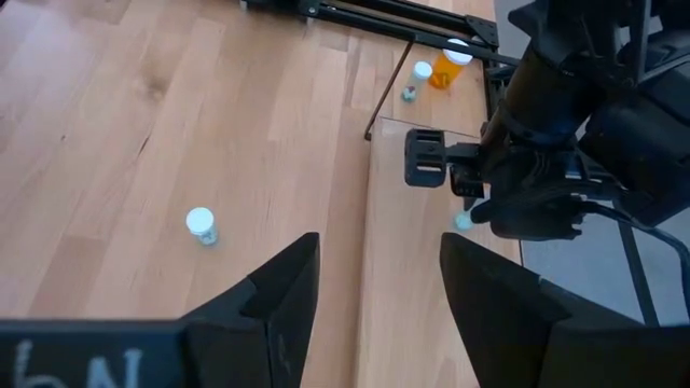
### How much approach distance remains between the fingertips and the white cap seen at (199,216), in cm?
roughly 22.2cm

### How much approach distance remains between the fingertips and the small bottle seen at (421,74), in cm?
roughly 42.6cm

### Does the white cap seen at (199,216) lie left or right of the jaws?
left

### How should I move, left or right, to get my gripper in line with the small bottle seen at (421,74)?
right

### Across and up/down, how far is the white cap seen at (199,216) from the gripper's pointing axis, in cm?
15.7cm left, 9.2cm down

